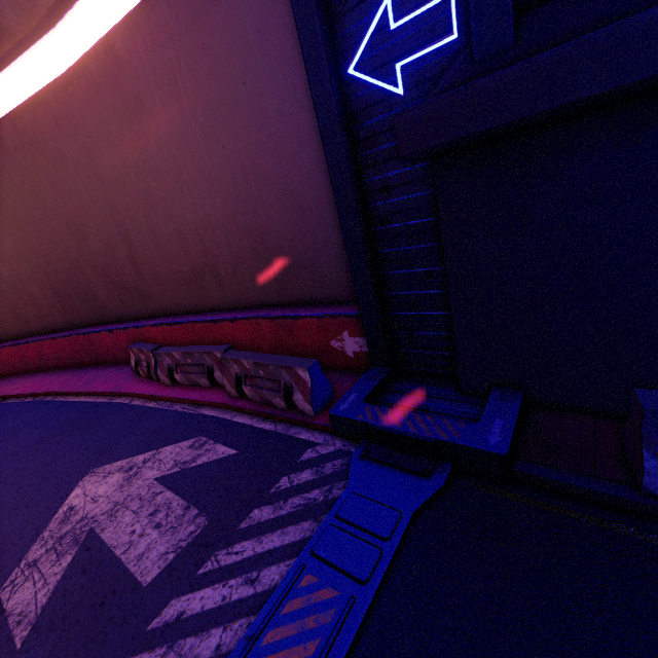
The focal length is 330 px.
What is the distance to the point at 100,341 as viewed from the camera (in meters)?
11.0

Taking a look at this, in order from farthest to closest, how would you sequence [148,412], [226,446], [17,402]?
[17,402], [148,412], [226,446]

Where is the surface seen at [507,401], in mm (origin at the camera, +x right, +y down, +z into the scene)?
(2370, 963, 4371)

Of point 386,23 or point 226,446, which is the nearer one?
point 386,23

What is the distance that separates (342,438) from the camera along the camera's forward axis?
5160 mm

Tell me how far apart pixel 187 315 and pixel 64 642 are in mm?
7347

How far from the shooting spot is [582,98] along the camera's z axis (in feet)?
9.34

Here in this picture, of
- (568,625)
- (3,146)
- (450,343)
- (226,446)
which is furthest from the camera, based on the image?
(3,146)

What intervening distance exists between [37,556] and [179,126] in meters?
7.94

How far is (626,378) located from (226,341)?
773 centimetres

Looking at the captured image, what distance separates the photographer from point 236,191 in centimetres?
713

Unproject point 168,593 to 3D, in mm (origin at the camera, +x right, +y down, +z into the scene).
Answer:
(-1734, 2853, 3545)

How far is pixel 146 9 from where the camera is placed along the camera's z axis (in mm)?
6254

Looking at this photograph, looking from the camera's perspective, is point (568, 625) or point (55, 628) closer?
point (568, 625)

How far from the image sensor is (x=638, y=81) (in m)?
2.63

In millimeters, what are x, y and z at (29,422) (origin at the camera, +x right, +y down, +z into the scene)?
(-8006, 2486, 8789)

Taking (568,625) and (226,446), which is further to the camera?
(226,446)

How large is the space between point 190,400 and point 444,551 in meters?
5.97

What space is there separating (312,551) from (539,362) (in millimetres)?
3573

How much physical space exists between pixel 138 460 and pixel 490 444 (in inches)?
230

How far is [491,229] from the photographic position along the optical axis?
3.93m

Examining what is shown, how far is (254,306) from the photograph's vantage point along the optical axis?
8367mm

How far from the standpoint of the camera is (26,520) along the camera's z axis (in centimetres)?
518
